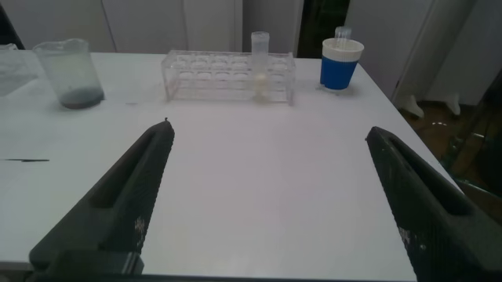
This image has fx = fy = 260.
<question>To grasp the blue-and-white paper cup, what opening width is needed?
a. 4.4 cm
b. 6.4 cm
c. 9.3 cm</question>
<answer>b</answer>
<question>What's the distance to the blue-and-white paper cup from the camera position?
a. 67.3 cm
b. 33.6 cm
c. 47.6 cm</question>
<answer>c</answer>
